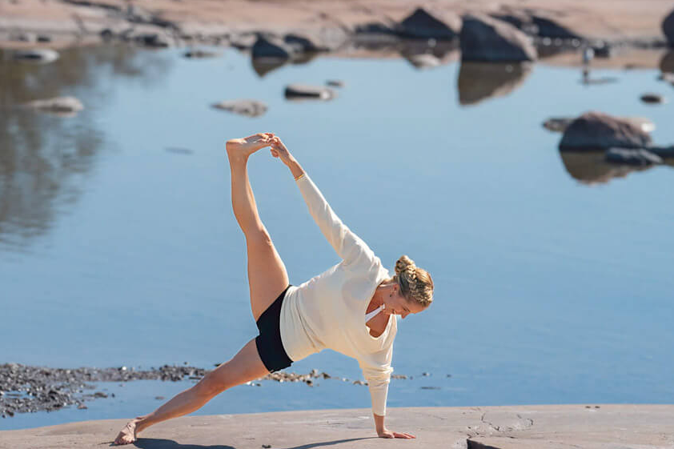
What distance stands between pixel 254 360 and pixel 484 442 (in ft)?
4.44

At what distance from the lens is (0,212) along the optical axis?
14.9 meters

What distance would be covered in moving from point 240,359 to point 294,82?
631 inches

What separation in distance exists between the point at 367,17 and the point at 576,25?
182 inches

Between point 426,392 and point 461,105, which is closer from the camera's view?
point 426,392

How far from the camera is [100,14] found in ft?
92.1

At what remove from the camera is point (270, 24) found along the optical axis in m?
28.5

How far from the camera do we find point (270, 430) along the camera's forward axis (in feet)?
26.2

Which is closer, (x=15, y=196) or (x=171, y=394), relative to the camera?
(x=171, y=394)

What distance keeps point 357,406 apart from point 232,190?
2.90m

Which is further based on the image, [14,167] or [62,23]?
[62,23]

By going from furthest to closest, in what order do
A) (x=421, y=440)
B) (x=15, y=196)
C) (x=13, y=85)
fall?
1. (x=13, y=85)
2. (x=15, y=196)
3. (x=421, y=440)

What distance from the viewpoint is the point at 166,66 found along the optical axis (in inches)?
982

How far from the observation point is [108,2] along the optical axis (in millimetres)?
28796

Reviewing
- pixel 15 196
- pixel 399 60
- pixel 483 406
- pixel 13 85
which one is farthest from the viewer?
pixel 399 60

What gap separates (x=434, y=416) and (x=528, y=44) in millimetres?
20040

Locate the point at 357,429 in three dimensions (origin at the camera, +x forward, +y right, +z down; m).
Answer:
(8.03, 0.12, 1.19)

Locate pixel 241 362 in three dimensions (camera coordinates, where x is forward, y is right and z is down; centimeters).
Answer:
(772, -53, 77)

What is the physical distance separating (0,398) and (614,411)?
4.33 metres

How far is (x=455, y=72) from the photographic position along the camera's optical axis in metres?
26.3

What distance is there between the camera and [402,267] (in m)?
7.02

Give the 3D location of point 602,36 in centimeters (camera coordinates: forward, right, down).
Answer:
(3011, 577, -409)

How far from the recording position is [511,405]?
991 centimetres
